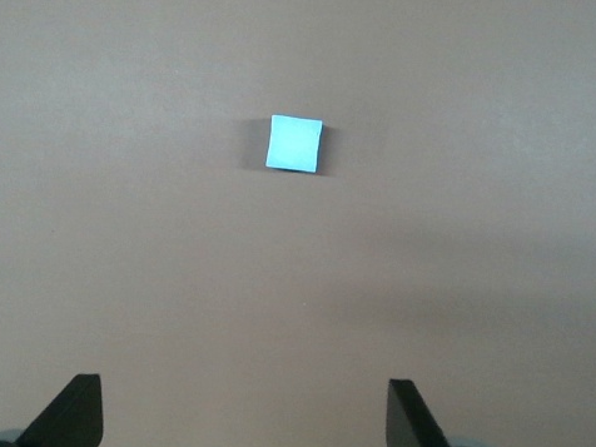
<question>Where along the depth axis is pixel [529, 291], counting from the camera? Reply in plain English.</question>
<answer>Pixel [529, 291] has a depth from the camera of 0.667 m.</answer>
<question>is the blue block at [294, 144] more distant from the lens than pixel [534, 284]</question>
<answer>No</answer>
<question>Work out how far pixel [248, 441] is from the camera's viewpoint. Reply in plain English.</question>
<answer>Pixel [248, 441] lies at roughly 0.686 m from the camera.</answer>
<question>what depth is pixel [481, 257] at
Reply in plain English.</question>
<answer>Relative to the camera, pixel [481, 257] sits at a depth of 0.660 m.</answer>
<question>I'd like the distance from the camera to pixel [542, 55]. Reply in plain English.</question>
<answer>Pixel [542, 55] is at a depth of 0.630 m.</answer>
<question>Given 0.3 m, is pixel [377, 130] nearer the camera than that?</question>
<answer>No</answer>
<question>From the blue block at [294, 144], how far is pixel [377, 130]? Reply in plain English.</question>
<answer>The direct distance between the blue block at [294, 144] and pixel [377, 130] works out to 0.126 m.</answer>
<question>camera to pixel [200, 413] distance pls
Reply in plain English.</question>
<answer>Relative to the camera, pixel [200, 413] sits at a depth of 0.680 m.</answer>
